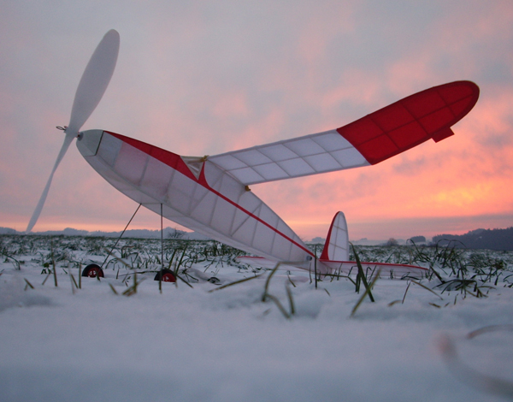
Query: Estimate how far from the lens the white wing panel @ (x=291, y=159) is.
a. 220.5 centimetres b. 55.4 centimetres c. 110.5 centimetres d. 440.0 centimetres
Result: b
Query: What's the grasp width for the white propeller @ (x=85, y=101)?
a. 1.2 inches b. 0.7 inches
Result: a
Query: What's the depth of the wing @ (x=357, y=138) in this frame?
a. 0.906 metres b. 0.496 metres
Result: b
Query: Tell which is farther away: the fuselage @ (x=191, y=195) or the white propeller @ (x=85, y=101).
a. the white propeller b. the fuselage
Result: b
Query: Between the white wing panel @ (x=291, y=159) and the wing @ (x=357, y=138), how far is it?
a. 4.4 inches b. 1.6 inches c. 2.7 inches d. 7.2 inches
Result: a
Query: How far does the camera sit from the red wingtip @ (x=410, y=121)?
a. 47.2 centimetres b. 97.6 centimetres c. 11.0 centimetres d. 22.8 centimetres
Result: a
